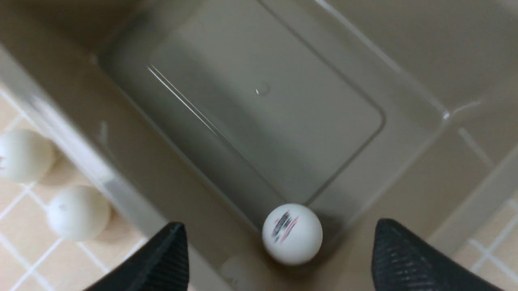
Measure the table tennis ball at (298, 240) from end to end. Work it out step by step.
Physical size: about 3.9 cm
Edges: (270, 212), (314, 256)
Apparent size = sqrt((314 - 270)^2 + (256 - 212)^2) = 62 px
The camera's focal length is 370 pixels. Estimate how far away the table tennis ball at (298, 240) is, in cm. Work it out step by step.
Distance from the camera = focal length * physical size / apparent size = 370 * 3.9 / 62 = 23.3 cm
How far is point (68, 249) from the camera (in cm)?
27.8
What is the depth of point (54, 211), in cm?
24.4
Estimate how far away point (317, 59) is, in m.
0.284
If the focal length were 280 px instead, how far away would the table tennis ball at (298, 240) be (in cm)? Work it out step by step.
Distance from the camera = focal length * physical size / apparent size = 280 * 3.9 / 62 = 17.6 cm
